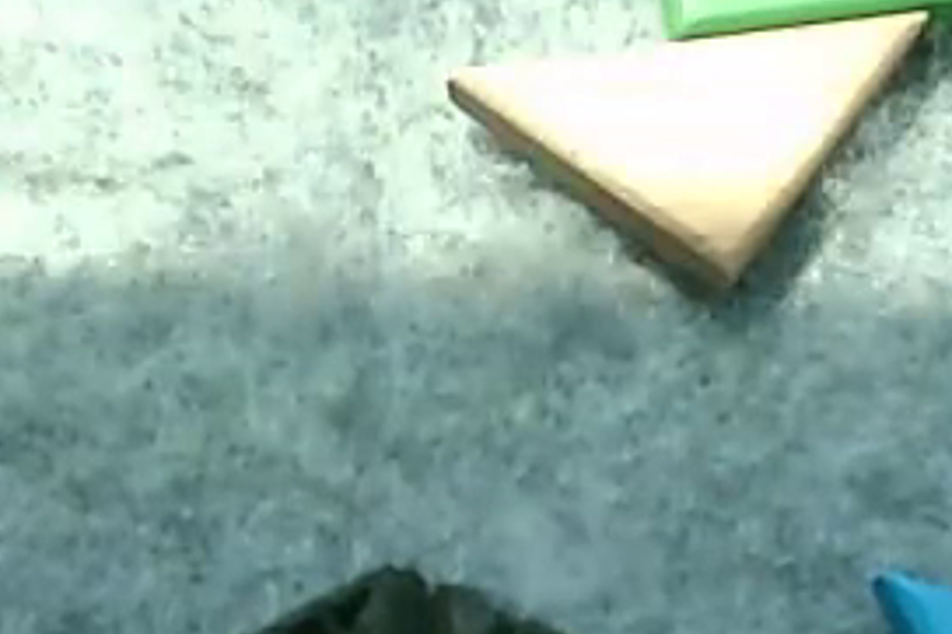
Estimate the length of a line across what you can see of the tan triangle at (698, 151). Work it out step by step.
Real span ≈ 2.5 cm
Edges: (686, 43), (715, 290)
Apparent span = sqrt((715 - 686)^2 + (290 - 43)^2) = 249 px
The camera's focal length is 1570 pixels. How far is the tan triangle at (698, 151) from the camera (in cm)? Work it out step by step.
Distance = focal length * real span / apparent span = 1570 * 2.5 / 249 = 15.8 cm
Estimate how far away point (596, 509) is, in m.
0.154
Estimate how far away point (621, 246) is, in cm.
16.1
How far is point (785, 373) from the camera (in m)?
0.157
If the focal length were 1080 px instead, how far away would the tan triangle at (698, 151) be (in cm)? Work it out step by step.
Distance = focal length * real span / apparent span = 1080 * 2.5 / 249 = 10.8 cm
